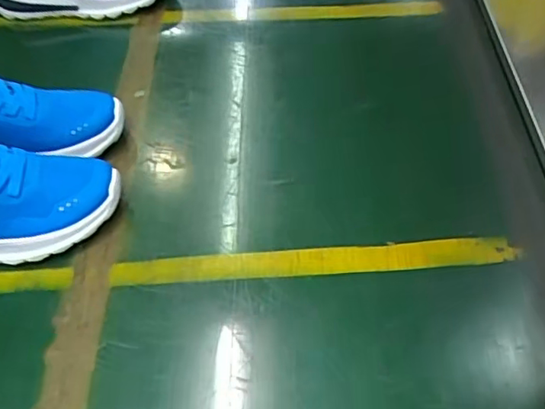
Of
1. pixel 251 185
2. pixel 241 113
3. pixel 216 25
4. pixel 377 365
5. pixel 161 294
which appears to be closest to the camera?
pixel 377 365

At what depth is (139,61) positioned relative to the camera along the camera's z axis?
27.13 inches

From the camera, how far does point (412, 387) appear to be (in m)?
0.38

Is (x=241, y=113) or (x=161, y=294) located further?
(x=241, y=113)

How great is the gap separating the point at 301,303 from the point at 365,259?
0.215ft

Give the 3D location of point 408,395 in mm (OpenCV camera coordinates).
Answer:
(94, 132, 377)

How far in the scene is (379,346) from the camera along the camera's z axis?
0.40 m

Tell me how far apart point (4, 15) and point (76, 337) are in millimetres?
458

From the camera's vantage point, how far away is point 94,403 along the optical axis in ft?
1.29

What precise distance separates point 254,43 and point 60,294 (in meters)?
0.36

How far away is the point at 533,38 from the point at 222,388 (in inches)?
23.42

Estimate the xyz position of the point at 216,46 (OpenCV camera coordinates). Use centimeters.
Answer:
(-6.4, -18.4, 64.9)

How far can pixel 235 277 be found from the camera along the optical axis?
0.45 meters

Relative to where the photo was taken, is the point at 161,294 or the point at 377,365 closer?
the point at 377,365

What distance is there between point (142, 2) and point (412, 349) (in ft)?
1.70

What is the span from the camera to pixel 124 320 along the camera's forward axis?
43.4cm

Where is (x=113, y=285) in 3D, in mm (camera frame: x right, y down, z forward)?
(-127, 66, 452)

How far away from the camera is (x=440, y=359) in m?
0.39

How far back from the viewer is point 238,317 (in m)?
0.42

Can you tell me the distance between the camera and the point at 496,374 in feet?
1.25

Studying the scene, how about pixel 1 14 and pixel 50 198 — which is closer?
pixel 50 198

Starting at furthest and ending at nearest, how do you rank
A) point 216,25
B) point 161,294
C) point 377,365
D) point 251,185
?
point 216,25 → point 251,185 → point 161,294 → point 377,365

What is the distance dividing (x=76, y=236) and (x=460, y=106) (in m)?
0.42
